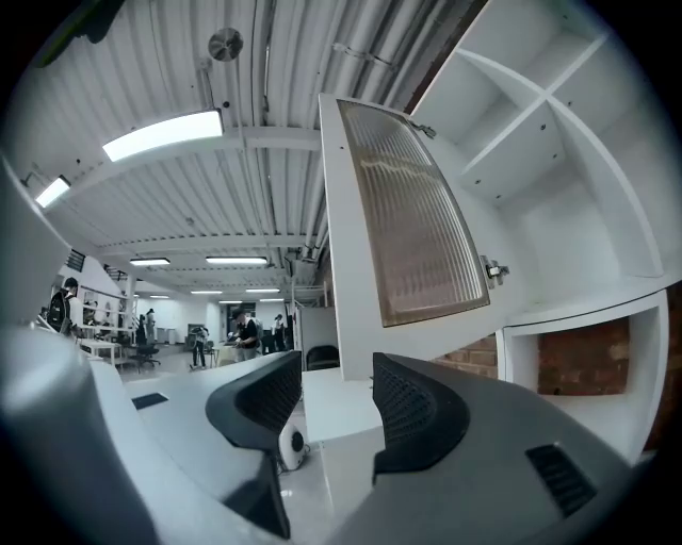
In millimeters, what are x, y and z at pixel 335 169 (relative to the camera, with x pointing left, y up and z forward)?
(8, 153, 212)

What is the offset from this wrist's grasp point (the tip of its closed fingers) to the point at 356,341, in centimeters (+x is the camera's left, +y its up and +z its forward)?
(-2.2, -1.2, 4.1)

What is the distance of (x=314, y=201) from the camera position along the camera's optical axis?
1.598m

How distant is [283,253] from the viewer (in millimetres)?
3210

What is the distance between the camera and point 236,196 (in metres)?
1.804

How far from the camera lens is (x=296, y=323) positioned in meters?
2.049

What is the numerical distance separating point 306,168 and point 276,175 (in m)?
0.365

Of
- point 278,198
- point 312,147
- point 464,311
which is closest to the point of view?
point 464,311

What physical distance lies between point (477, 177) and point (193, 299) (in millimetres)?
5349

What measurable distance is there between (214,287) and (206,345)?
1.659m

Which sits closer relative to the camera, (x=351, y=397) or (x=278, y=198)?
(x=351, y=397)

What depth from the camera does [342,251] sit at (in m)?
0.174

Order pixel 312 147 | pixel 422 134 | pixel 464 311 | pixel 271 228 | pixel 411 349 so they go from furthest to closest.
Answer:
pixel 271 228, pixel 312 147, pixel 422 134, pixel 464 311, pixel 411 349

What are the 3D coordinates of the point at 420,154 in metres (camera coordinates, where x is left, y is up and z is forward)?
(-0.178, 0.267, 0.291)

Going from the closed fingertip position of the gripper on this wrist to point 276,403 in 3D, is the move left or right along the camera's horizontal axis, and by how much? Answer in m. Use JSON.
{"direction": "left", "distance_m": 0.026}

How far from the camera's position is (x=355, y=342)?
0.483ft

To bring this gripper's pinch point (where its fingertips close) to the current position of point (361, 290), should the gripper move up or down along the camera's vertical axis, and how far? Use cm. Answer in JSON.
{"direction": "up", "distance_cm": 3.6}

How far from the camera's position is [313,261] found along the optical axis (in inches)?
120.63

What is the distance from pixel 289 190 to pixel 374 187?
2032mm

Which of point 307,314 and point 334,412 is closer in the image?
point 334,412

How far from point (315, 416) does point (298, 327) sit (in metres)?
1.296

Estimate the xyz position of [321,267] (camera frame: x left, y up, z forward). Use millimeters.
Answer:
(394, 122, 3223)

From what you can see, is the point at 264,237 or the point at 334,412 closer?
the point at 334,412

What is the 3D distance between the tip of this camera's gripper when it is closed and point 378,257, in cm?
11.7

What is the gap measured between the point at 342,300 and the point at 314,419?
3.242 feet

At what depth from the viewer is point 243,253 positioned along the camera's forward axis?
3.071 meters

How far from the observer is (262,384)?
0.199 feet
